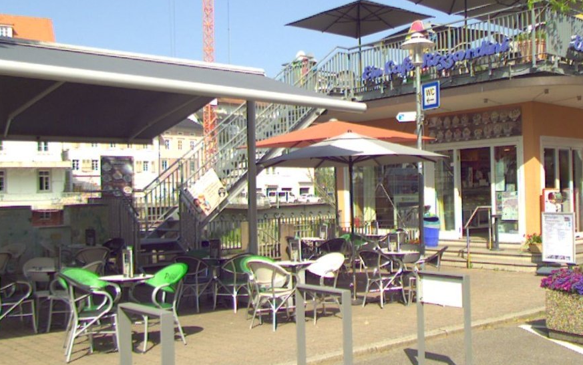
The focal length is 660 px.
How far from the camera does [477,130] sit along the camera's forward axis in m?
14.9

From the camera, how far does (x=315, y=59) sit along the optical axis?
60.3ft

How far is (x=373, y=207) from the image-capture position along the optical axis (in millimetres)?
17803

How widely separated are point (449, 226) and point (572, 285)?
890cm

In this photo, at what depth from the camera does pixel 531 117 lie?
1393 centimetres

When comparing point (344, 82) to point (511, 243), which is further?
point (344, 82)

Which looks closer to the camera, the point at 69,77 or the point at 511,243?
the point at 69,77

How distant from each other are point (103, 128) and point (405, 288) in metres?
5.90

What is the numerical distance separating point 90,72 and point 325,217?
1064 cm

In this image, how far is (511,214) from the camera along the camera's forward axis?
14388mm

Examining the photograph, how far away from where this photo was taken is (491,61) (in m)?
16.8

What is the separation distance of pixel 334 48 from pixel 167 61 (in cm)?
811

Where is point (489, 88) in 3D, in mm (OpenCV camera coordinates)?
(3949, -1792, 13204)

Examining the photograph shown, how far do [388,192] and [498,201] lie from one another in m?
2.97

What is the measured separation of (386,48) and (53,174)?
49.0 m

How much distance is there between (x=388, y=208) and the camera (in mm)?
18874

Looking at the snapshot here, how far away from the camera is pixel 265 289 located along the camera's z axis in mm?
8086

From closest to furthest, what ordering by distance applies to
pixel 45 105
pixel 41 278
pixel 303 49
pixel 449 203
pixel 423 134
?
pixel 41 278 < pixel 45 105 < pixel 423 134 < pixel 449 203 < pixel 303 49

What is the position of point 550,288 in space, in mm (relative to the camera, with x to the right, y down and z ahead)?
(2777, 1094, 7111)

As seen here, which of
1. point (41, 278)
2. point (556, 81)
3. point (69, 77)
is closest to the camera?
point (69, 77)

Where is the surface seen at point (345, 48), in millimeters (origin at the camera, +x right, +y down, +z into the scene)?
(1377, -3257, 16829)

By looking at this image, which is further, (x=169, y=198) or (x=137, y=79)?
(x=169, y=198)

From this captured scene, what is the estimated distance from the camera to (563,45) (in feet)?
43.8
